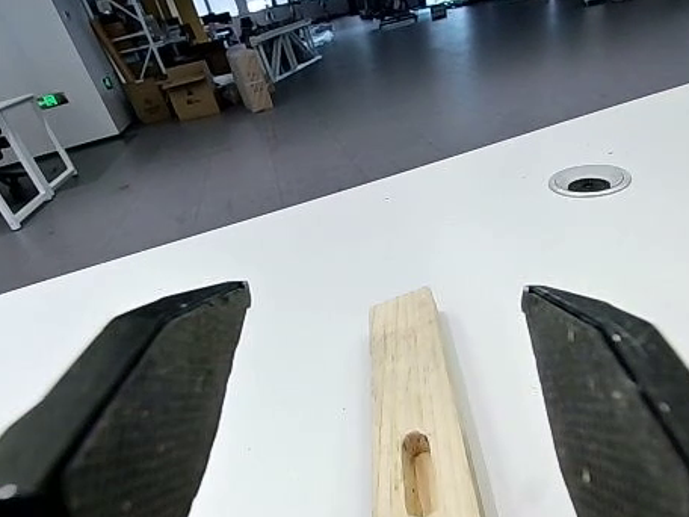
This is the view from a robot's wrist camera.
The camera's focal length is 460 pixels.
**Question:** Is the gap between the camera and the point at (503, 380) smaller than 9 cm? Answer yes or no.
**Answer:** No.

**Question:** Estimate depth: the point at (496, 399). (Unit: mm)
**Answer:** 199 mm.

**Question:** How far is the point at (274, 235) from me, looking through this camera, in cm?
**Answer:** 41.0 cm.

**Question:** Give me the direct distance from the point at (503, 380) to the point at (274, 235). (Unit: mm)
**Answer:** 256 mm.

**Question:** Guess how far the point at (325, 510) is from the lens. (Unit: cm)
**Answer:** 17.8 cm.

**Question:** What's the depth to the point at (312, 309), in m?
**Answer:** 0.300 m.

